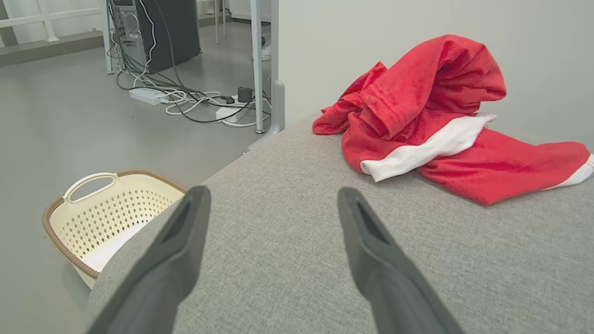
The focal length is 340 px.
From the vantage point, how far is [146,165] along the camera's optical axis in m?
1.181

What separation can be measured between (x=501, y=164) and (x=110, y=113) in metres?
1.690

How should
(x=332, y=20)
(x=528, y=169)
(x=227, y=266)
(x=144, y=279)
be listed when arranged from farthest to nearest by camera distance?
(x=332, y=20) > (x=528, y=169) > (x=227, y=266) > (x=144, y=279)

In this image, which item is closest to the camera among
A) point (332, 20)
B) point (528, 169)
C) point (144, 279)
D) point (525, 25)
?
point (144, 279)

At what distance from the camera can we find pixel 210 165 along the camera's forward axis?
117.5 centimetres

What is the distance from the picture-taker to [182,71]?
2104 mm

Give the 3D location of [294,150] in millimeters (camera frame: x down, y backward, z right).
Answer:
(-19, -409, -3)

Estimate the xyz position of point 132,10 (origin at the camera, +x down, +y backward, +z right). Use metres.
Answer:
(-0.852, -1.786, -0.897)

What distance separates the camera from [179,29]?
2.057m

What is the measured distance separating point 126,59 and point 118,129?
0.791m

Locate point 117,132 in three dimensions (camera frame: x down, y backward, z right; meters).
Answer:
(-0.149, -1.410, -0.776)

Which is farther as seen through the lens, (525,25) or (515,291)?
(525,25)

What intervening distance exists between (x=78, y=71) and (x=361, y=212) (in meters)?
2.605

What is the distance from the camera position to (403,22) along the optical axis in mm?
769

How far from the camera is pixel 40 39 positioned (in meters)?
2.424

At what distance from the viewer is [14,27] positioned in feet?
7.450

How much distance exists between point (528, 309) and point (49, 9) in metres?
3.190

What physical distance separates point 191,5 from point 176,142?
1.238 metres

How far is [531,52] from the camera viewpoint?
26.01 inches

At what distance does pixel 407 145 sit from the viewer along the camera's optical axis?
12.47 inches

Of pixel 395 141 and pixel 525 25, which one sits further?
pixel 525 25

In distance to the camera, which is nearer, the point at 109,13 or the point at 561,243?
the point at 561,243

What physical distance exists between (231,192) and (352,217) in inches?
10.33
